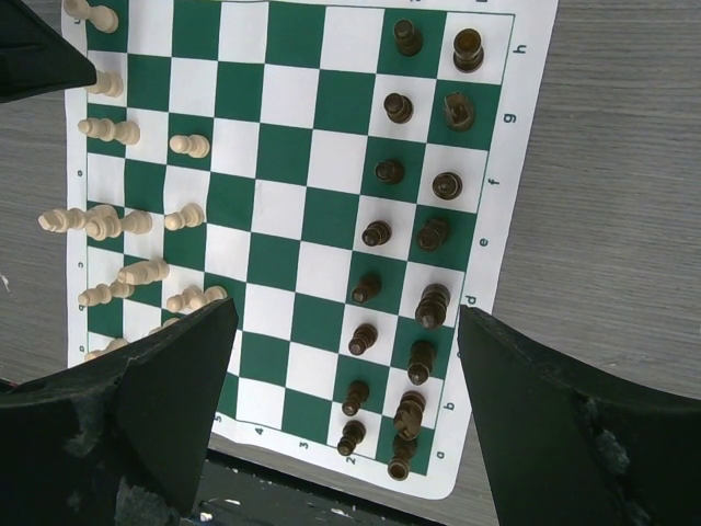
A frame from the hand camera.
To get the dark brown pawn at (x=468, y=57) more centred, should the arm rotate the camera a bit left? no
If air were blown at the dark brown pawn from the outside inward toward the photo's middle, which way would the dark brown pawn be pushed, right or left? left
